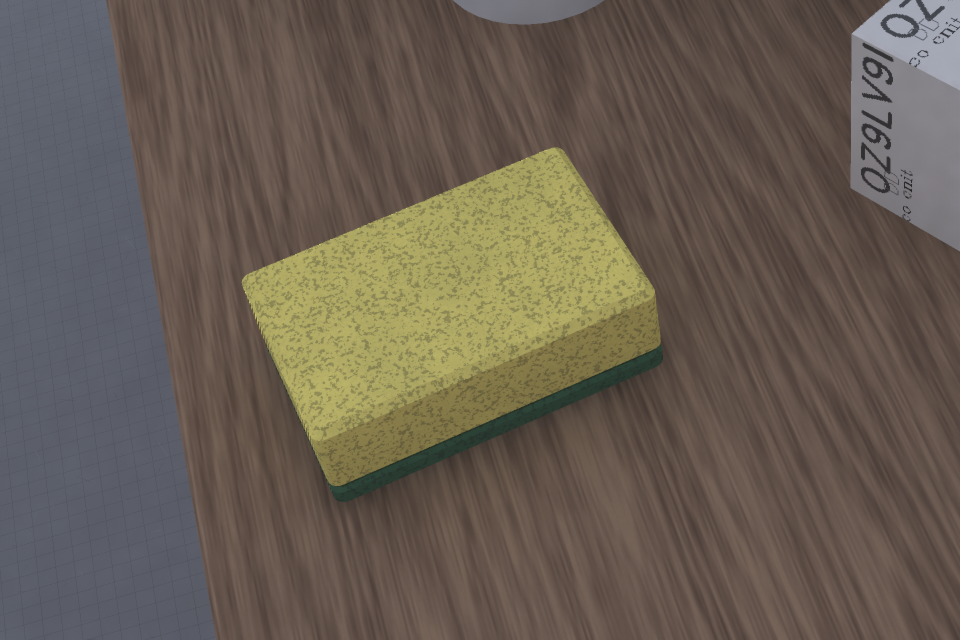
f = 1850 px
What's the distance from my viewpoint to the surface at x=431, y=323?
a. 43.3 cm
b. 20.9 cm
a.

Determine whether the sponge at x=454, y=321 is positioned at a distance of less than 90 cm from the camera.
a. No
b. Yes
b.

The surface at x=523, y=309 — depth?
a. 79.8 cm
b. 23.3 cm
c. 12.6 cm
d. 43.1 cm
d.

